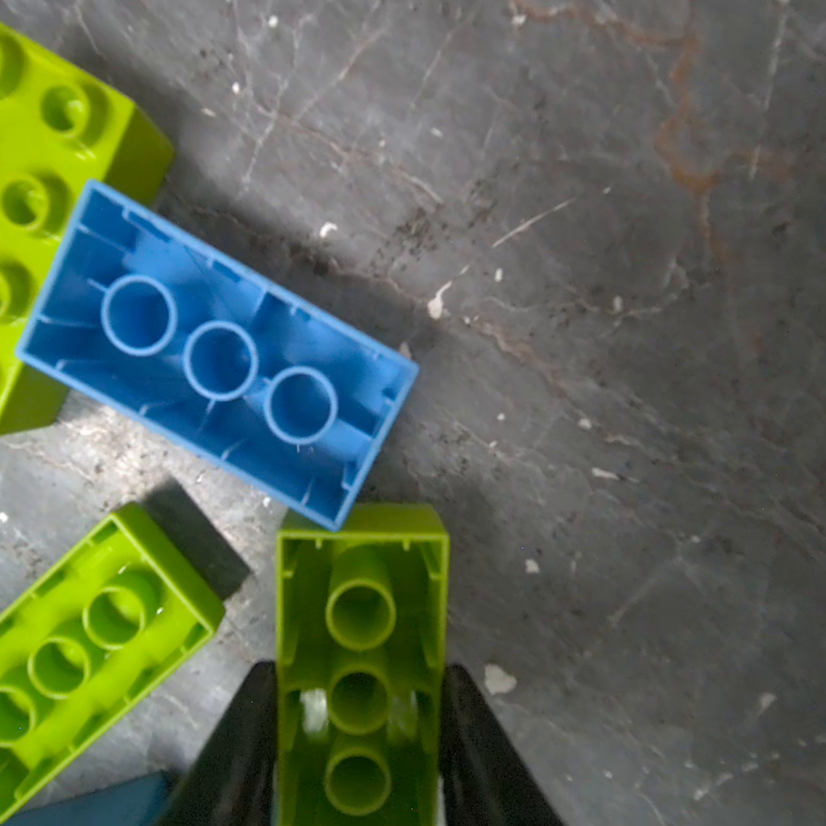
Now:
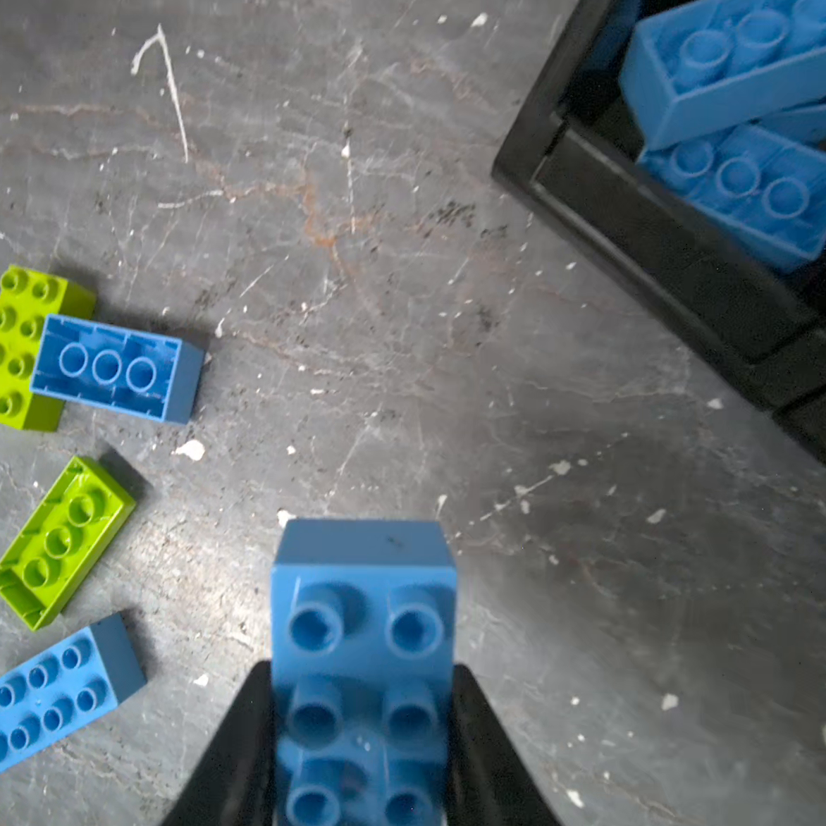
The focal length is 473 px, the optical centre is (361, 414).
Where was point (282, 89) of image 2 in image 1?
out of view
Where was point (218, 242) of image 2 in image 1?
[470, 109]
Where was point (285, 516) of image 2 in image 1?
[496, 677]
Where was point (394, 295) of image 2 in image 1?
[790, 331]
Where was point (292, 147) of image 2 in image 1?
out of view
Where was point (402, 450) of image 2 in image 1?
[725, 610]
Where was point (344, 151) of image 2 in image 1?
out of view
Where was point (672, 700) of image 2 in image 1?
out of view
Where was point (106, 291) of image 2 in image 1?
[198, 144]
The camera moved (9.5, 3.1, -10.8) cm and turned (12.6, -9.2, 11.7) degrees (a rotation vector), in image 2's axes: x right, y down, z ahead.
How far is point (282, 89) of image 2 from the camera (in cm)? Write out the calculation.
In image 1: out of view, so can't triangulate
Depth ≈ 21.9 cm
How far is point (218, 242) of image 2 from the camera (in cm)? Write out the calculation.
In image 1: (470, 109)
Lens distortion: small, but non-square pixels can throw off triangulation
Depth ≈ 21.6 cm
